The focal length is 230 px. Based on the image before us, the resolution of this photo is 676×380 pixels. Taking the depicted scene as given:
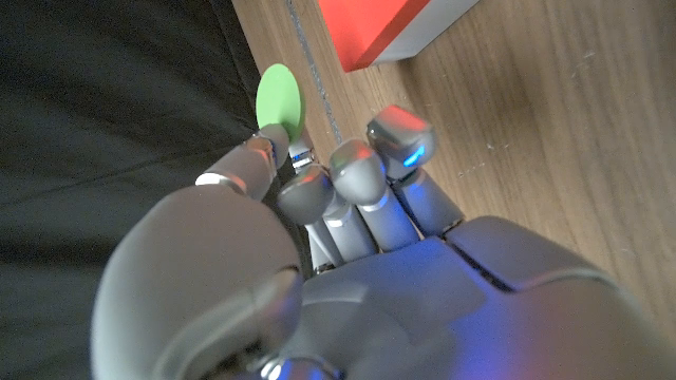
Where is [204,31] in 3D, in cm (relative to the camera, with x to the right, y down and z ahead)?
(-31.4, -37.1, 57.5)

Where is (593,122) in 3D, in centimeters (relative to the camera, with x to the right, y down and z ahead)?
(15.7, -4.1, 14.2)

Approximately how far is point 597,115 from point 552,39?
1.96 inches

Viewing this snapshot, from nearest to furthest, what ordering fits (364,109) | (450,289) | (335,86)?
(450,289) → (364,109) → (335,86)

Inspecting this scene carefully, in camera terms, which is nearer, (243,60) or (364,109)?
(364,109)

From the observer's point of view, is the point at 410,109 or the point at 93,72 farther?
the point at 93,72

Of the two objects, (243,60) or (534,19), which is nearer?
(534,19)

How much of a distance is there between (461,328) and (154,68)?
70.7cm

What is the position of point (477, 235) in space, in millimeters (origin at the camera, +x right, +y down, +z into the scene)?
(46, 11, 74)

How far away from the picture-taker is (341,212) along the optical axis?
0.318 feet

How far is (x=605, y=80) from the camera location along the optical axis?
133 mm

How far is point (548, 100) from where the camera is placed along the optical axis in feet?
0.511

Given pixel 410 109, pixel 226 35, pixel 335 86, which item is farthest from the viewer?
pixel 226 35

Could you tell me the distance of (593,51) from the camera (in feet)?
0.435

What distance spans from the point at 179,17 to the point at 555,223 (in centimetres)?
76.8

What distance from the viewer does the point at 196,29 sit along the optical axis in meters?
0.569

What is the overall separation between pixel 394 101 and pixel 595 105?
164 mm

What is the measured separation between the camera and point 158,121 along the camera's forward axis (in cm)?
53.1

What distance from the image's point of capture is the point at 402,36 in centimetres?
17.2

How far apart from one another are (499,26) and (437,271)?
183 mm

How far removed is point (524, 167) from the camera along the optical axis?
0.181m

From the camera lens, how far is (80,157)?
0.475m

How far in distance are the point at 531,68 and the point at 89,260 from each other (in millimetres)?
729
